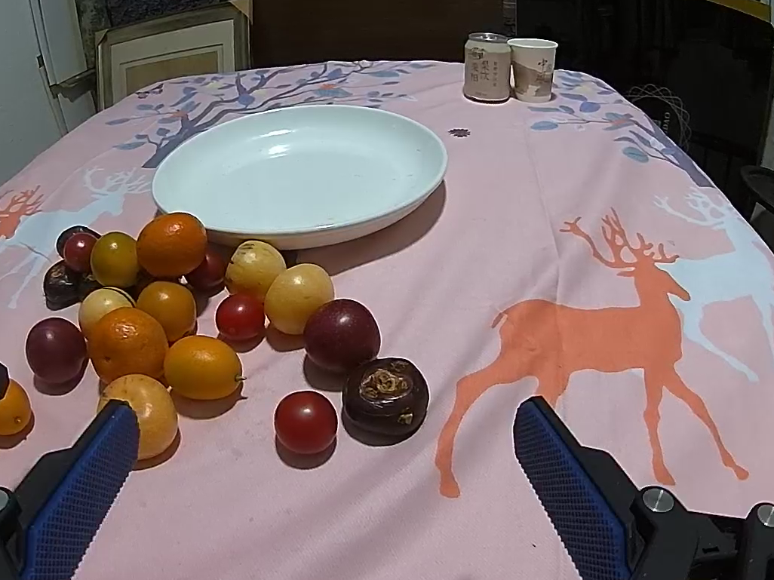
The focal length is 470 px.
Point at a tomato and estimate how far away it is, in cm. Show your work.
Position in the image: (306, 419)
Edge pixels: (274, 423), (337, 423)
Span in pixels = 337 - 274 = 63 px
Real span ≈ 2.9 cm
Distance from the camera = focal length × real span / span in pixels = 470 × 2.9 / 63 = 21.6 cm
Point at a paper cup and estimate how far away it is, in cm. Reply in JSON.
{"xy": [532, 55], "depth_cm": 53.1}
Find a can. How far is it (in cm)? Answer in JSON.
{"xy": [486, 52], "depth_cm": 53.8}
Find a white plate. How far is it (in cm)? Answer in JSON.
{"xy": [310, 174], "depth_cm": 42.5}
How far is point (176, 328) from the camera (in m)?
0.267
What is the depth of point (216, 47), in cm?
141.9
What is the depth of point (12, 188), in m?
0.485
